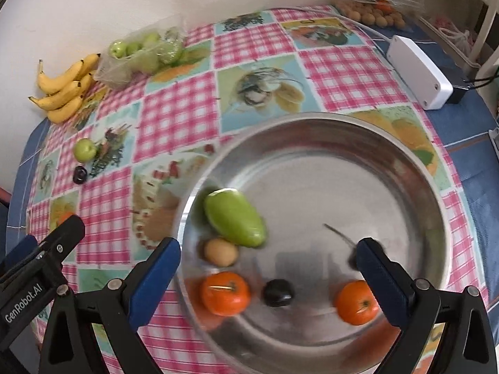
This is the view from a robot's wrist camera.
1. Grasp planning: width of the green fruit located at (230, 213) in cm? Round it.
3 centimeters
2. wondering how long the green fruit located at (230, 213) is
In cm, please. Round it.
6 centimeters
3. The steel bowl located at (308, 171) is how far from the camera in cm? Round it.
20 centimeters
